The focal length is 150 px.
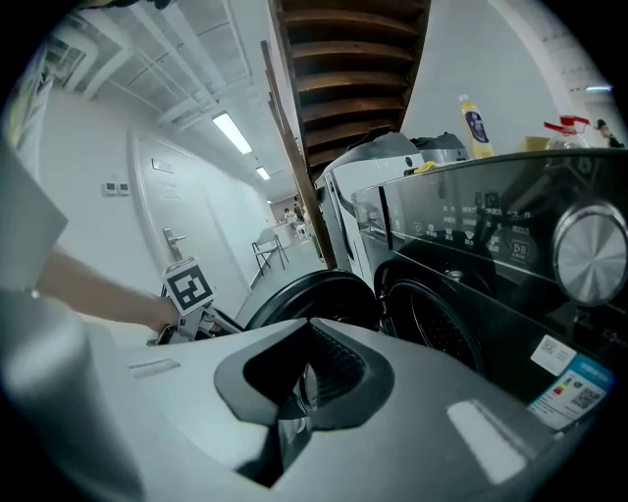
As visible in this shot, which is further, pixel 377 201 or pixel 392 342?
pixel 377 201

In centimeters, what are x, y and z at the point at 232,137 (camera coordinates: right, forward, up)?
(-116.8, 168.7, 159.6)

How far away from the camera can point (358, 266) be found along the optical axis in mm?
852

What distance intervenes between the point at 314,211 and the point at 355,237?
39.76 inches

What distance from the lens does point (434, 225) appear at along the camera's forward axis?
0.16m

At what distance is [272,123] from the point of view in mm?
2004

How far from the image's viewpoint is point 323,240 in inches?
69.07

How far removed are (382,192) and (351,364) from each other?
0.891ft

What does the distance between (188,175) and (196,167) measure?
285 millimetres

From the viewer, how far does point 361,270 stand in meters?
0.83

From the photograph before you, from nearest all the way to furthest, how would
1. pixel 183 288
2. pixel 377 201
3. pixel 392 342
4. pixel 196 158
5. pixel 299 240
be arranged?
pixel 392 342 < pixel 183 288 < pixel 377 201 < pixel 196 158 < pixel 299 240

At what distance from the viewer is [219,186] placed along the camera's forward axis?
2163mm

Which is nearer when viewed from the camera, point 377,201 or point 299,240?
point 377,201

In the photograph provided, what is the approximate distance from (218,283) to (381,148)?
194.7cm

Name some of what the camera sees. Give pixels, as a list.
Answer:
- big silver dial [591,254]
- door [314,299]

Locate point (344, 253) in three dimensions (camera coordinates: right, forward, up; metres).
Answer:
(0.209, 0.966, -0.034)

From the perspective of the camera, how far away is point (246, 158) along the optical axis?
9.729 ft

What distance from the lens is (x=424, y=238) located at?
18.0 centimetres
